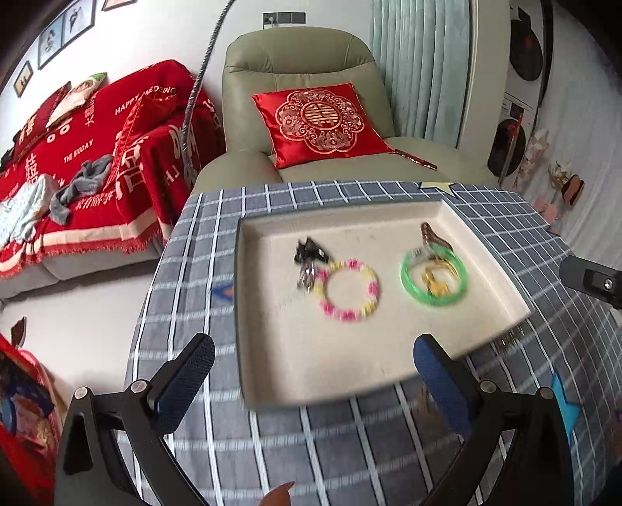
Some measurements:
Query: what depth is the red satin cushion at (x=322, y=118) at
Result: It's 712 mm away.
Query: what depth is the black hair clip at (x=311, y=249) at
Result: It's 255 mm away.
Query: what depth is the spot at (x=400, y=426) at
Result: It's 146 mm away.
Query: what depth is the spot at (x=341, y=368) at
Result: It's 181 mm away.
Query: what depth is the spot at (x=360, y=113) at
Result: It's 767 mm away.
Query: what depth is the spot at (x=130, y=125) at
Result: It's 571 mm away.
